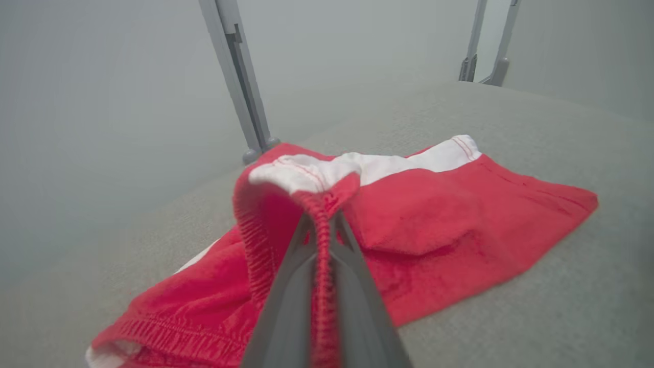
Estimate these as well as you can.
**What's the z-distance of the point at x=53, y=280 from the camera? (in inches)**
9.1in

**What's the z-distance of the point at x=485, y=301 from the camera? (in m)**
0.177m

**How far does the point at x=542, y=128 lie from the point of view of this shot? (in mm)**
365mm

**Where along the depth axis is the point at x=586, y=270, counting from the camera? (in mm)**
184mm

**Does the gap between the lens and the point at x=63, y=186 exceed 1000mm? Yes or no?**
no

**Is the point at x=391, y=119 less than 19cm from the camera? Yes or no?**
no

